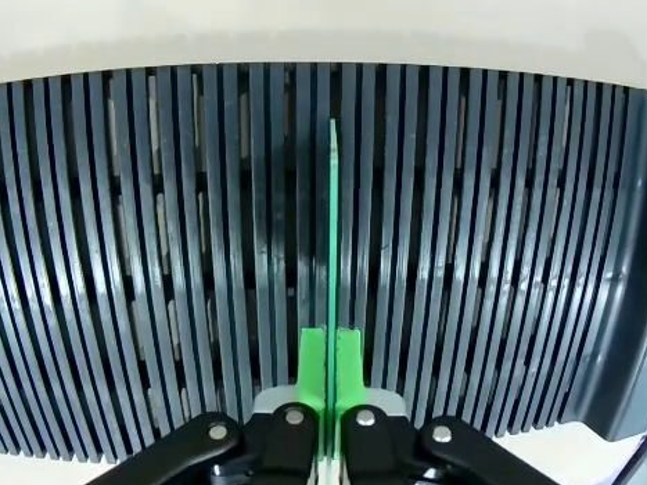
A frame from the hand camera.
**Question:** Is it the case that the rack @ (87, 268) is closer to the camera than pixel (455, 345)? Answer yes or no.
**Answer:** Yes.

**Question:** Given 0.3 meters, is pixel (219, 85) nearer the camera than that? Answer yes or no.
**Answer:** Yes.

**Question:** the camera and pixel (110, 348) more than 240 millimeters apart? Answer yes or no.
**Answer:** No.

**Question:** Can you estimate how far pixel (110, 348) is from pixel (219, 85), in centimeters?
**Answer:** 11.4

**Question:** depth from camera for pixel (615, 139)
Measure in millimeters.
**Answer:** 184

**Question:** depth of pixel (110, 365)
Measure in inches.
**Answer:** 7.7

